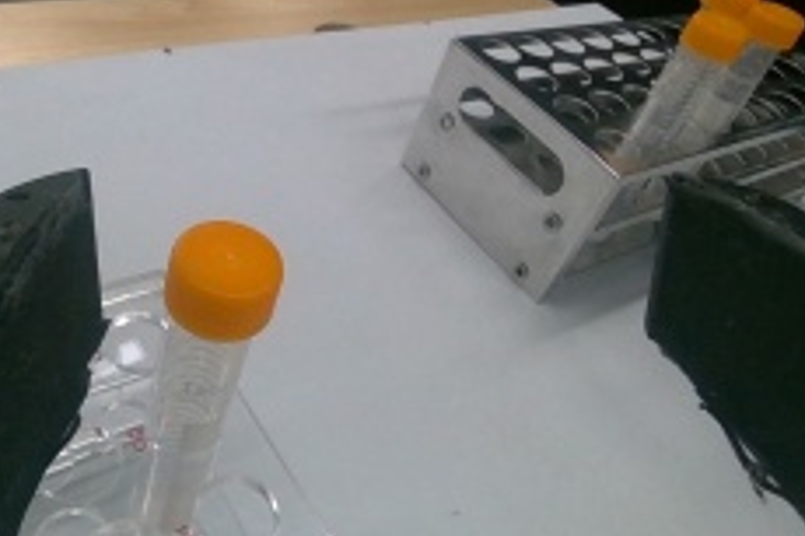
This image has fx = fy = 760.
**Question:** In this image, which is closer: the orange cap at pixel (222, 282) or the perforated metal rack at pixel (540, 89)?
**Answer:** The orange cap

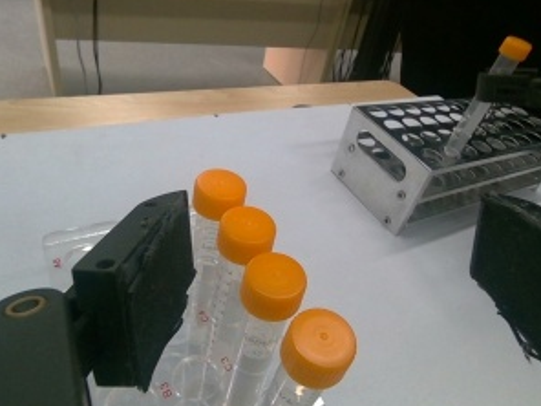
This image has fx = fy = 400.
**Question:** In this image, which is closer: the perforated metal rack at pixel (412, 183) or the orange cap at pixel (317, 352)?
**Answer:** The orange cap

